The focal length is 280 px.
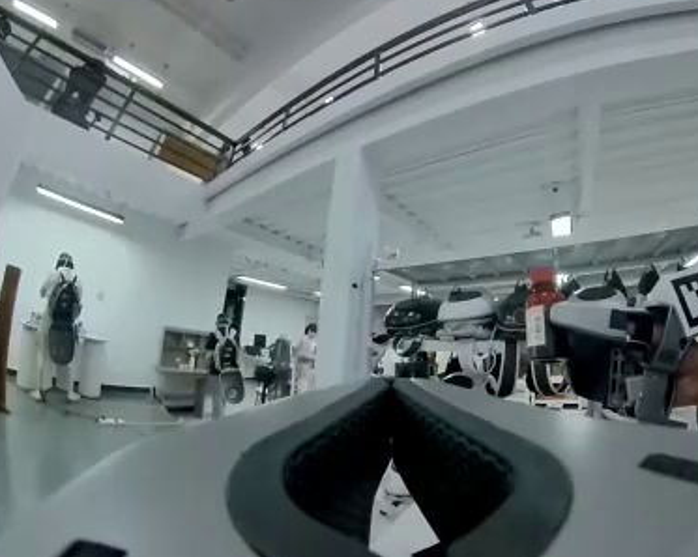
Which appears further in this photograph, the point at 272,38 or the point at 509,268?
the point at 272,38

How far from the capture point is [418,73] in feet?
4.535

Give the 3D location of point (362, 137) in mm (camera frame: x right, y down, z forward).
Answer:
(68, -920, 1696)

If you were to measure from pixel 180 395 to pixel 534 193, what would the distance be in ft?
17.515

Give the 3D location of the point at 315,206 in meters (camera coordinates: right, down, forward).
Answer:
(-0.391, -0.805, 3.117)

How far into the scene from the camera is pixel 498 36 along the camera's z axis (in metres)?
1.064

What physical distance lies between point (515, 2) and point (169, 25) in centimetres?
504.3

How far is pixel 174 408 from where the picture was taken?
12.637 ft

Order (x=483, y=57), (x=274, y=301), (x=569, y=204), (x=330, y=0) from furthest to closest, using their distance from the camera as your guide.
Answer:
(x=274, y=301) > (x=330, y=0) > (x=569, y=204) > (x=483, y=57)

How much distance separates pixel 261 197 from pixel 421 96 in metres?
1.673

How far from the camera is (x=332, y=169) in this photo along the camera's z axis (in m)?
1.972

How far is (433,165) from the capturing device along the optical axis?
215.6cm

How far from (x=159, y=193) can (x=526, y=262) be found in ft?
12.057

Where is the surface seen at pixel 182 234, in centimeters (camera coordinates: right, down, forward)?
(-254.4, -61.4, 403.4)

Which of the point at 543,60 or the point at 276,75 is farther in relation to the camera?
the point at 276,75

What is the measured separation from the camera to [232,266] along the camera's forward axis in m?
4.999

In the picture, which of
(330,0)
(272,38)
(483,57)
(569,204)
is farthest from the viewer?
(272,38)

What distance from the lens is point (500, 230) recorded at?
320.5 centimetres

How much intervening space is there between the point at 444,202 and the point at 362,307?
177.9cm

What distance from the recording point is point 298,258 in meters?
4.567

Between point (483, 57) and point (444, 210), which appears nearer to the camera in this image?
point (483, 57)

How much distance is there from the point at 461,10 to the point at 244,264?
4.825 m

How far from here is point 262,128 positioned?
3.212m
